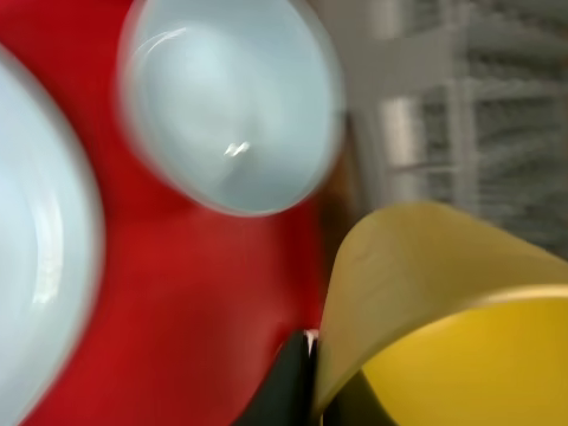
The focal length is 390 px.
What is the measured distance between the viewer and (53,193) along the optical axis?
0.17 m

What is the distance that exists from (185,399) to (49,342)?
88 millimetres

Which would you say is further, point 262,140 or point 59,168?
point 262,140

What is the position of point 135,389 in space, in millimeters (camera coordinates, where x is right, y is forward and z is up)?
(-78, 209, -94)

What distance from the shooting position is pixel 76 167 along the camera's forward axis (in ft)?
0.61

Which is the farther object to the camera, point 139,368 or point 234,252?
point 234,252

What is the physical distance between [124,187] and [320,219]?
0.14 metres

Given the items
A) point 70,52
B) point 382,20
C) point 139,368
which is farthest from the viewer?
point 382,20

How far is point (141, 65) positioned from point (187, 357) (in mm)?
163

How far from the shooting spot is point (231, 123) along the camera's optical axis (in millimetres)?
239

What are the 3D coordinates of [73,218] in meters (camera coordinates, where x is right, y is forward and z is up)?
(-0.094, 0.181, -0.002)

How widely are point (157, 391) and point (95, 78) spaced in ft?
0.54

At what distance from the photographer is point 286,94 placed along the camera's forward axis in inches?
9.08

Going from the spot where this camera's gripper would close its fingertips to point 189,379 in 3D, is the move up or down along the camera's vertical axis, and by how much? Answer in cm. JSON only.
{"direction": "down", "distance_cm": 6.4}

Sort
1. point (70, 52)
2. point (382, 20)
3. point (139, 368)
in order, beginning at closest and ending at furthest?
1. point (70, 52)
2. point (139, 368)
3. point (382, 20)

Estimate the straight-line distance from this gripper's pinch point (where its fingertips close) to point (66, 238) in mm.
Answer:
134

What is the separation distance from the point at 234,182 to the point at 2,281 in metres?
0.11

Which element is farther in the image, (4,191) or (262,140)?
(262,140)

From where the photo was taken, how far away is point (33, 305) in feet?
0.55

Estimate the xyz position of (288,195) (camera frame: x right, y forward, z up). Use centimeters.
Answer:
(0.3, 20.5, 0.9)

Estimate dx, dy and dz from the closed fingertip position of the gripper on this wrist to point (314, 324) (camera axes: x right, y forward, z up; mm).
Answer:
(15, 188, -49)

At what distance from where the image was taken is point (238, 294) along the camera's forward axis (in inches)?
9.88

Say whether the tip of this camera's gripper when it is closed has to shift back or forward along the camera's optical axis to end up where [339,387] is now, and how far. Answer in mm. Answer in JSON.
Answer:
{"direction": "back", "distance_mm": 31}

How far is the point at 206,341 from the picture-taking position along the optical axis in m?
0.24

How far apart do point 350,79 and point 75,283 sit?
19.9cm

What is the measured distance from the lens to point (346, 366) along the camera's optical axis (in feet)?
0.21

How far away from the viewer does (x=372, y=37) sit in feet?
0.78
